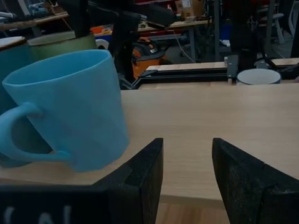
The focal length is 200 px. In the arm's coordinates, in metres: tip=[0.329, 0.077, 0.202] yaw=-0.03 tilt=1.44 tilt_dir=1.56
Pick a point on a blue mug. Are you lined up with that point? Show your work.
Blue mug: at (65, 112)
Going straight down, the gripper lands at: (200, 217)
Offset right in the picture ≈ -0.092 m
Offset up in the picture ≈ 0.048 m
Picture right, in the arm's axes = (cos(yaw), sin(yaw)) = (cos(-0.03), sin(-0.03)) = (1.000, -0.030)
Picture up, in the arm's axes = (-sin(yaw), cos(yaw)) = (0.030, 1.000)
Move = offset right * picture right + offset up * picture up = -0.092 * (1.000, -0.030) + 0.048 * (0.030, 1.000) = (-0.091, 0.051) m
New position = tip + move = (0.329, 0.077) + (-0.091, 0.051) = (0.238, 0.128) m
Distance to move = sqrt((-0.091)^2 + 0.051^2) = 0.104 m
Lined up (within 0.02 m)? 0.104 >= 0.02, so no
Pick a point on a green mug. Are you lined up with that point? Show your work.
Green mug: at (65, 40)
Going straight down, the gripper lands at: (200, 217)
Offset right in the picture ≈ -0.137 m
Offset up in the picture ≈ 0.171 m
Picture right, in the arm's axes = (cos(yaw), sin(yaw)) = (cos(-0.03), sin(-0.03)) = (1.000, -0.030)
Picture up, in the arm's axes = (-sin(yaw), cos(yaw)) = (0.030, 1.000)
Move = offset right * picture right + offset up * picture up = -0.137 * (1.000, -0.030) + 0.171 * (0.030, 1.000) = (-0.132, 0.175) m
New position = tip + move = (0.329, 0.077) + (-0.132, 0.175) = (0.197, 0.252) m
Distance to move = sqrt((-0.132)^2 + 0.175^2) = 0.219 m
Lined up (within 0.02 m)? 0.219 >= 0.02, so no
